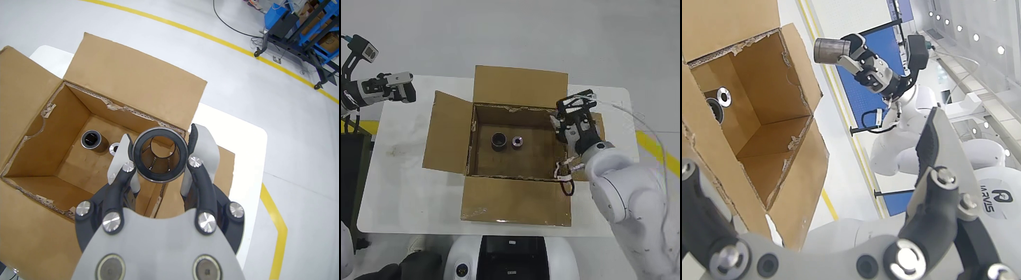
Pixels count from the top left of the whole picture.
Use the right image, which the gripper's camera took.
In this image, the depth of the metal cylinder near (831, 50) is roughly 44 cm.
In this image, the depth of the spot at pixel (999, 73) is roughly 632 cm.
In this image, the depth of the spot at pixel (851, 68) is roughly 45 cm.
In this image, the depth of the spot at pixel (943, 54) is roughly 737 cm.
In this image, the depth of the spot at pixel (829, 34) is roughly 302 cm.
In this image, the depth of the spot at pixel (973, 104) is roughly 669 cm.
